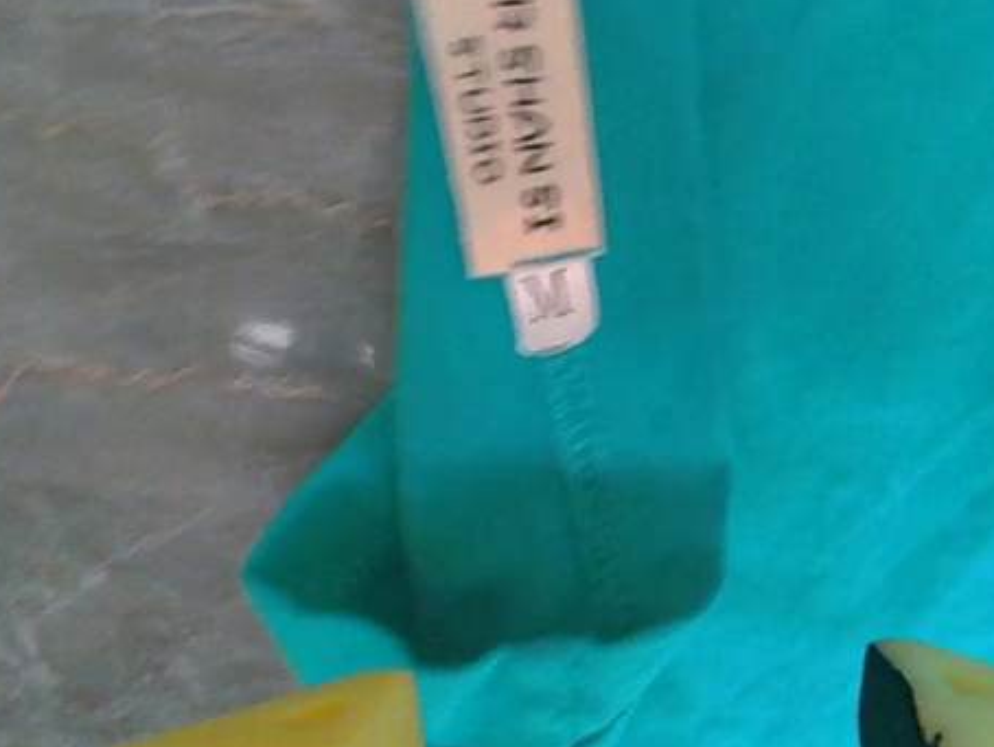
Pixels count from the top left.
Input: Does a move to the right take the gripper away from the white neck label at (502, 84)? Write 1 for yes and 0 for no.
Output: 1
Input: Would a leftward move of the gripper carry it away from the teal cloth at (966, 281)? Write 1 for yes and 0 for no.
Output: 1
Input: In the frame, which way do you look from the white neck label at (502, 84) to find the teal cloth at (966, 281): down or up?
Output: down
